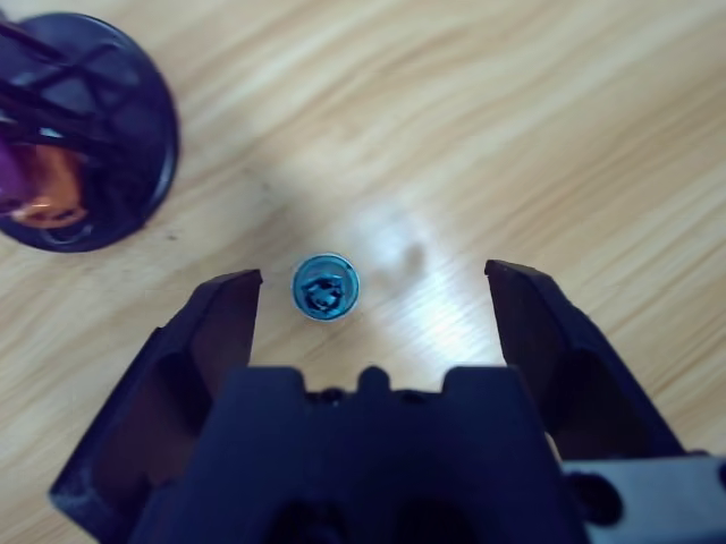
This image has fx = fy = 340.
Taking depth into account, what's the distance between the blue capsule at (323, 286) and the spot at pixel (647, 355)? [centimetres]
~19.4 cm
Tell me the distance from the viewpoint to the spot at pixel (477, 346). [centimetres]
~19.1 cm
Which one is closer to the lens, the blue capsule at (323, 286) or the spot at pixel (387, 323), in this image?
The blue capsule at (323, 286)
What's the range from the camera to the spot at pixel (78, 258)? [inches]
~6.7 in
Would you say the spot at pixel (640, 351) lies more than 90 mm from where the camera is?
Yes
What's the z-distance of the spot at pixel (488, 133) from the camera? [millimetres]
~175 mm
